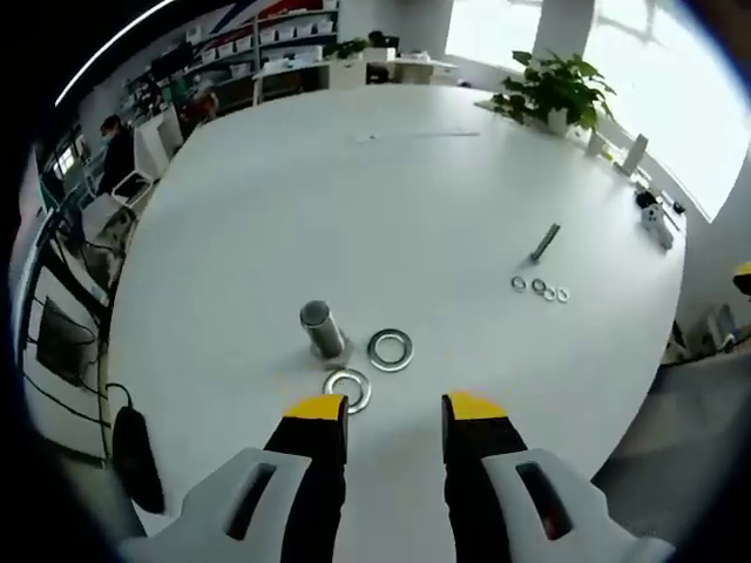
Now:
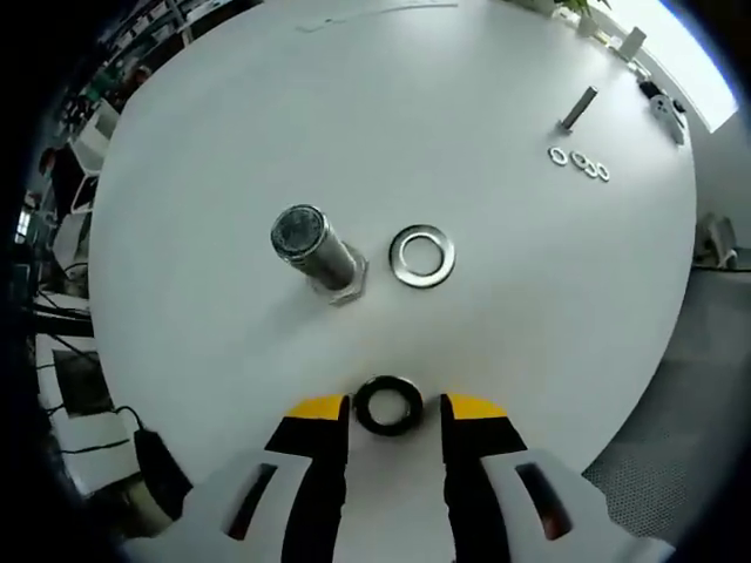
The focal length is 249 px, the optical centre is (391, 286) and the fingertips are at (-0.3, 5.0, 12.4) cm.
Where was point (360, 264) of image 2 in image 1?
[347, 346]
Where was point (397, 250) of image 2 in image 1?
[374, 342]
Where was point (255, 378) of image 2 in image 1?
[245, 402]
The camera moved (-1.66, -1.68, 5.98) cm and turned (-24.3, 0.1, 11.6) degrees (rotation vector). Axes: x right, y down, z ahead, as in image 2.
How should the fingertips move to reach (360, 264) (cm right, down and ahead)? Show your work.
Match in image 1: (347, 346)
Lens distortion: too large to triangulate
Estimated depth ≈ 13.3 cm
Right of the camera = (x - centre x) × depth / focal length = (360 - 391) × 13.3 / 249 = -1.7 cm
Down from the camera = (y - centre y) × depth / focal length = (264 - 286) × 13.3 / 249 = -1.2 cm
Offset = (right, down, depth) - fingertips = (-1.7, -1.2, 13.3) - (-0.3, 5.0, 12.4) = (-1.4, -6.2, 0.9) cm
Between the fingers? no
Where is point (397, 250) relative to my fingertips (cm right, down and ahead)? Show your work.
Match in image 1: (374, 342)
Lens distortion: small
With the camera's turn undone = (374, 342) rotated by (24.3, -0.1, -11.6) degrees = (374, 238)
Parallax in x = 374 - 397 = -23 px
Pixels from centre = 374 - 391 = -17 px
Depth = (focal length × move right - pixels from centre × move ahead) / parallax = (249 × (-1.66) - (-17) × 5.98) / (-23) = (-413.34 - (-101.66)) / (-23) = -311.68 / (-23) = 13.6 cm
Right of the camera = (x - centre x) × depth / focal length = (397 - 391) × 13.6 / 249 = 0.3 cm
Down from the camera = (y - centre y) × depth / focal length = (250 - 286) × 13.6 / 249 = -2.0 cm
Offset = (right, down, depth) - fingertips = (0.3, -2.0, 13.6) - (-0.3, 5.0, 12.4) = (0.6, -7.0, 1.2) cm
Between the fingers? no
